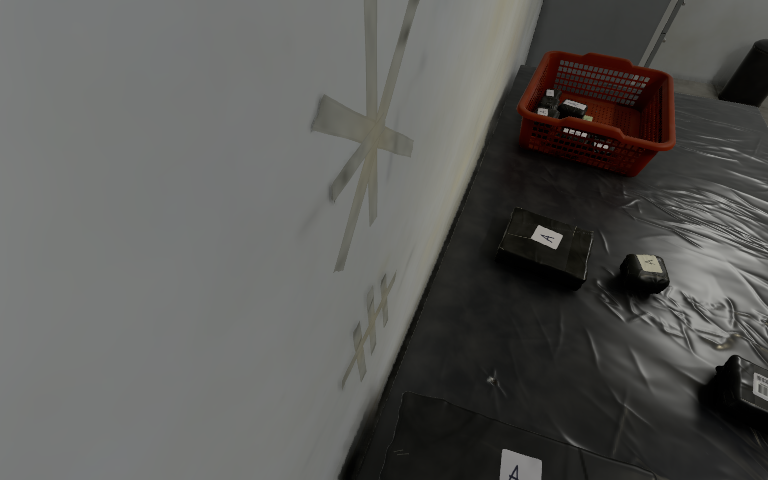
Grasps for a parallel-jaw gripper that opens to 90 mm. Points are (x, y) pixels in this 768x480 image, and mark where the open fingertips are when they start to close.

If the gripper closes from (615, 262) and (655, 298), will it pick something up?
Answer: Yes

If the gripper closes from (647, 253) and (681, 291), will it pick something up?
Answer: No

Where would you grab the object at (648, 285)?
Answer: [[617, 259], [650, 298]]

